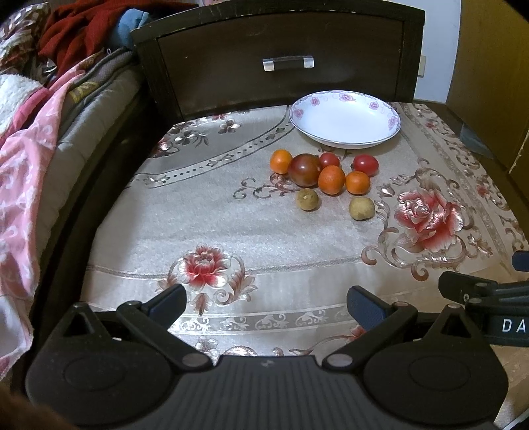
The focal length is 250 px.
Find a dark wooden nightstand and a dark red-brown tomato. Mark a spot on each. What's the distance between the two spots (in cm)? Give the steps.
Dark wooden nightstand: pixel (278, 62), depth ~ 35.8 cm
Dark red-brown tomato: pixel (304, 169), depth ~ 28.3 cm
Difference across the image ~ 21.7 cm
Depth difference = 35.8 - 28.3 = 7.5 cm
Total distance = sqrt(difference across the image**2 + depth difference**2) = sqrt(21.7**2 + 7.5**2) = 23.0 cm
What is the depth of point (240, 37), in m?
0.328
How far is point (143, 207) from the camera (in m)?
0.309
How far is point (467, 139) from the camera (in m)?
0.672
